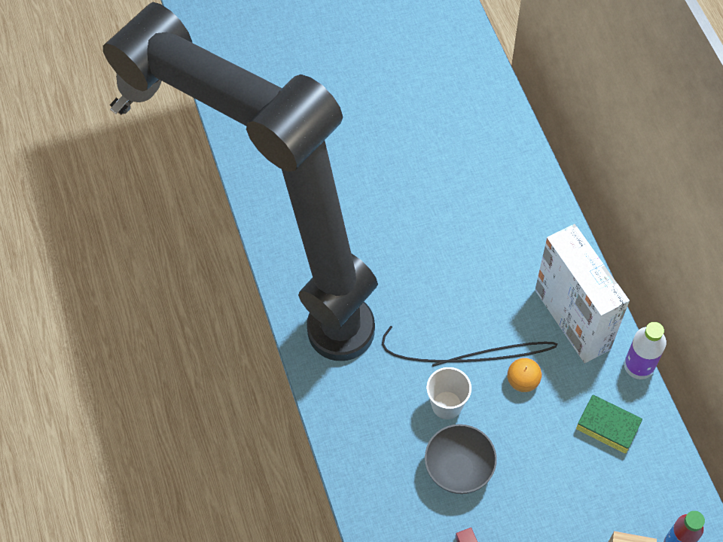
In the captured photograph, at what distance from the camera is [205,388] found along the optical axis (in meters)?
3.21

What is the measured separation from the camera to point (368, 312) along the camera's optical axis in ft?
7.63

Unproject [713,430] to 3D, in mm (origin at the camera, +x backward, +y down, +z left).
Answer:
(-2929, 365, -806)

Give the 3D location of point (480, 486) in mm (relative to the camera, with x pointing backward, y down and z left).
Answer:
(-2153, 363, -200)

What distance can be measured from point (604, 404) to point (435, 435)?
0.999 feet

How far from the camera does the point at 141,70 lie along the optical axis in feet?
6.35

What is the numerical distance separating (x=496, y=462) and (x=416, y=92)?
0.81 metres

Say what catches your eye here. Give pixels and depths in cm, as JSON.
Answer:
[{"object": "bowl", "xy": [460, 458], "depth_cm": 222.6}, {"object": "cup", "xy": [448, 391], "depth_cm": 228.4}]

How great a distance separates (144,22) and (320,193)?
380 millimetres

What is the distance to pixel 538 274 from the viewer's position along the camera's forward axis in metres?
2.32

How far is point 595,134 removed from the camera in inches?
122.34

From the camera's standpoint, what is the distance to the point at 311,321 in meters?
2.32

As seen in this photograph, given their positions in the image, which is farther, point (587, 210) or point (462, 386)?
point (587, 210)

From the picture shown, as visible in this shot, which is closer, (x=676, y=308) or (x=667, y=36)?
(x=667, y=36)

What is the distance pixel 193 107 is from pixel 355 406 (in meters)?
1.57

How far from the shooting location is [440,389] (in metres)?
2.27

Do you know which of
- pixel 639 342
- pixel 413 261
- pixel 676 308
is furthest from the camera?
pixel 676 308

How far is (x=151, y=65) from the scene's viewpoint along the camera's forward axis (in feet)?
6.36
